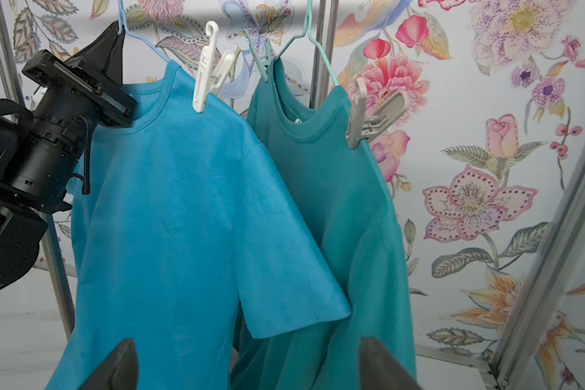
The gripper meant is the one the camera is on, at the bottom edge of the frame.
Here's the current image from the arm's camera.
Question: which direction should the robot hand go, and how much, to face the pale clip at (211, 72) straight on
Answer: Needs 1.5 inches left and 1.2 inches up to point at the pale clip at (211, 72).

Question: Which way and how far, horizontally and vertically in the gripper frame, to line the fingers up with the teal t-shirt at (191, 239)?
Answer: To center the teal t-shirt at (191, 239) on the tool axis, the gripper moves 2.6 inches left and 5.4 inches down.

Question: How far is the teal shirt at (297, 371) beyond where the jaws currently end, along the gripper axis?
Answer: Close to 5.7 inches.

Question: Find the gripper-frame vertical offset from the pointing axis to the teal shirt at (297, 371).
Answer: For the arm to point straight at the teal shirt at (297, 371), its up/down shift in the gripper frame is 8.8 inches down.

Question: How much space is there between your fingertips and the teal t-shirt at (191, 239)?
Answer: 11.0 inches away.

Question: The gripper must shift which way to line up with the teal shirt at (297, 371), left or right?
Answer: From what I can see, right.

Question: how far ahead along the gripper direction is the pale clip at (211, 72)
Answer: The pale clip at (211, 72): 10.3 inches.

